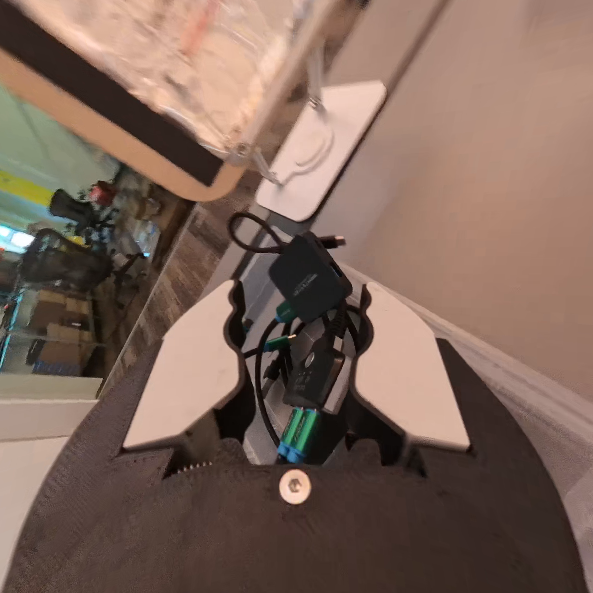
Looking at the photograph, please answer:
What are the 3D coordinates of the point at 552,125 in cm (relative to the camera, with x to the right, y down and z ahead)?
(22.1, -14.6, 22.7)

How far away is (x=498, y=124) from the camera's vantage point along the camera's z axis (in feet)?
0.842

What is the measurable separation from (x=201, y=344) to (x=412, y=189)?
29.7cm

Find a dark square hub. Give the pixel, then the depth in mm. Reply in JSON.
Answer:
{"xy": [307, 282], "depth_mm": 210}

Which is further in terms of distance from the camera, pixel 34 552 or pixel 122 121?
pixel 122 121

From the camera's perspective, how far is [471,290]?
228 millimetres

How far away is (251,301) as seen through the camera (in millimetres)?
415

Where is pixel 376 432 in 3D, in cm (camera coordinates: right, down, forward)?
(2.1, 3.5, 6.7)

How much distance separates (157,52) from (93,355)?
12.828ft

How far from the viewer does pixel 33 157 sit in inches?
201.69

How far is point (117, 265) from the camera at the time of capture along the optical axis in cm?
319.3

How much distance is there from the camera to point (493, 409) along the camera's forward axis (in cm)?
6.6

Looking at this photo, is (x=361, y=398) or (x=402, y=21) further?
(x=402, y=21)

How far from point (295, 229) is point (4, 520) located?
304.5 centimetres

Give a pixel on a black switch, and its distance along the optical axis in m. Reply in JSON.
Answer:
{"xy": [307, 379], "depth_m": 0.202}

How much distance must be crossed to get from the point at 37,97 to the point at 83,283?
3247mm

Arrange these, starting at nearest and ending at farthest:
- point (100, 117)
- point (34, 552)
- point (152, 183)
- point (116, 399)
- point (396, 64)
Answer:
1. point (34, 552)
2. point (116, 399)
3. point (100, 117)
4. point (396, 64)
5. point (152, 183)

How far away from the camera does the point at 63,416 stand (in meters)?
2.524

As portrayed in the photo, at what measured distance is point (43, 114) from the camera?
16.577ft
